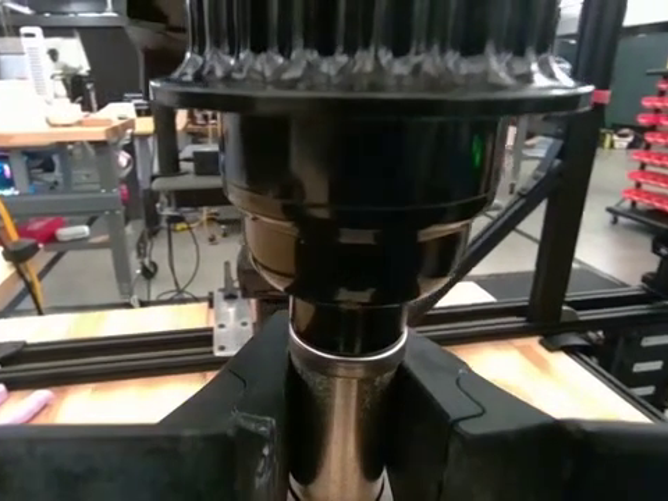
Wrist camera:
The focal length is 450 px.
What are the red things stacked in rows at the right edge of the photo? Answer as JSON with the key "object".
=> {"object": "storage bins"}
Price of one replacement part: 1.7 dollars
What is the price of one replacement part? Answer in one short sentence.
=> One replacement part costs 1.7 dollars.
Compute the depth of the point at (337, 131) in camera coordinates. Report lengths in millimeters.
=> 58
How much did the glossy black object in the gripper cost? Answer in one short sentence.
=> I can't tell its cost from the photo.
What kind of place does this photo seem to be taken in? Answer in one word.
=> Workshop
